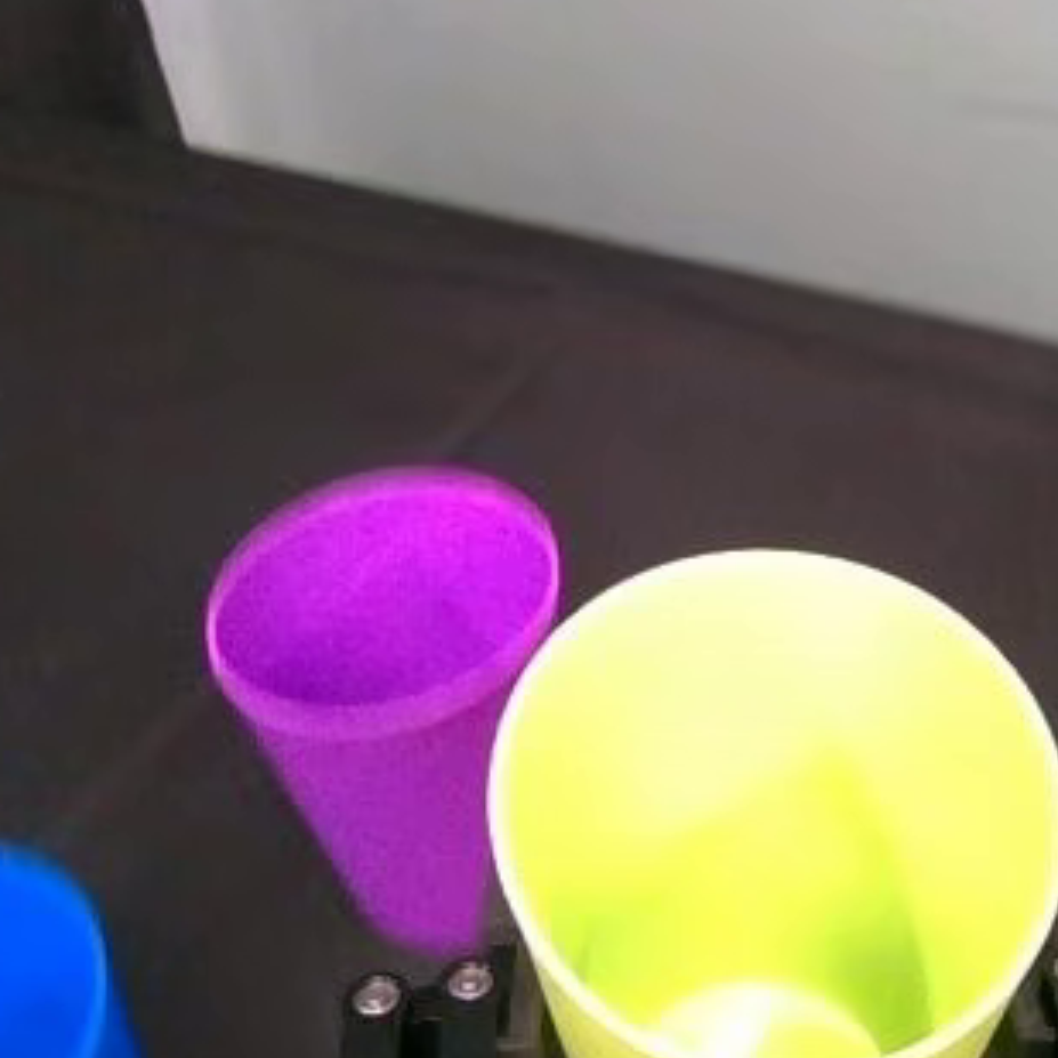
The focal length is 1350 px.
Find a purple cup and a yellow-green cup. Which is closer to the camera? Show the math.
Purple cup: at (374, 618), depth ≈ 27.9 cm
Yellow-green cup: at (778, 806), depth ≈ 17.5 cm
Comparison: 17.5 < 27.9
Closer: yellow-green cup
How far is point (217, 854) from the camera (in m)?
0.300
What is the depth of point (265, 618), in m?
0.257
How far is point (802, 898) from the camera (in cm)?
18.0
